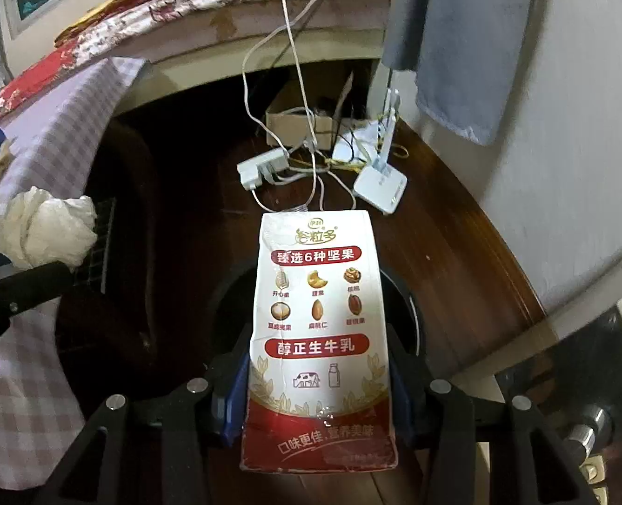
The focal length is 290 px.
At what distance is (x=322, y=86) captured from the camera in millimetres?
867

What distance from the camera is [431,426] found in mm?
61

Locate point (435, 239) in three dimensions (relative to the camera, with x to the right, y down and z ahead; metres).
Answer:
(0.300, -0.032, 0.643)

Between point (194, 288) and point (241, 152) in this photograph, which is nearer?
point (194, 288)

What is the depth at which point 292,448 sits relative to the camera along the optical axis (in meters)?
0.076

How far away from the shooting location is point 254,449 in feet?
0.246

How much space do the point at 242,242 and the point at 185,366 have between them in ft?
1.004

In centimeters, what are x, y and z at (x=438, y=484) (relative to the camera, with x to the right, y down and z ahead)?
(2.6, 4.7, 3.9)

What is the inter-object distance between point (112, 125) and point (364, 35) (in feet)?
2.193

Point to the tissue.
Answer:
(44,229)

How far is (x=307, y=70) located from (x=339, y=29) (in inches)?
10.78

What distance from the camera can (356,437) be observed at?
76 mm

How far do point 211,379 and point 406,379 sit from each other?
0.060 meters

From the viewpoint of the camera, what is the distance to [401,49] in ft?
1.404

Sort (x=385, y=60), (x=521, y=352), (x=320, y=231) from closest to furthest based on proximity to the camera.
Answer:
1. (x=320, y=231)
2. (x=521, y=352)
3. (x=385, y=60)

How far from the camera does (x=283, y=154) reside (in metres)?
0.711

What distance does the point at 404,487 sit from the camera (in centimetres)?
36.2

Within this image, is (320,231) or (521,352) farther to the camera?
(521,352)
